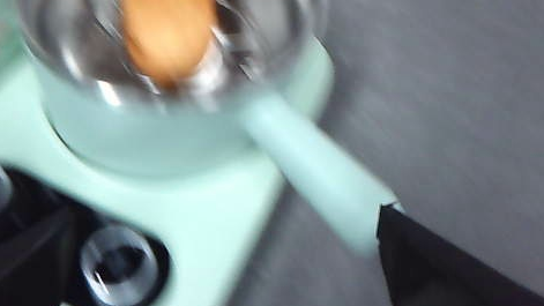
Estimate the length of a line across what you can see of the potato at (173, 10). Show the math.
Actual size ≈ 4.9 cm
Edges: (122, 14), (215, 7)
Size in pixels = √((215 - 122)² + (14 - 7)²) = 93 px
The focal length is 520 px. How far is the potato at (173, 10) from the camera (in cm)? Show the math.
Distance from the camera = focal length · actual size / size in pixels = 520 · 4.9 / 93 = 27.4 cm
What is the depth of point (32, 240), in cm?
10.3
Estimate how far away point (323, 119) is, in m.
0.401
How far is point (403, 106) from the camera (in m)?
0.416
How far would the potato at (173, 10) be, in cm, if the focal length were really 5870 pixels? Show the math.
Distance from the camera = focal length · actual size / size in pixels = 5870 · 4.9 / 93 = 309.3 cm
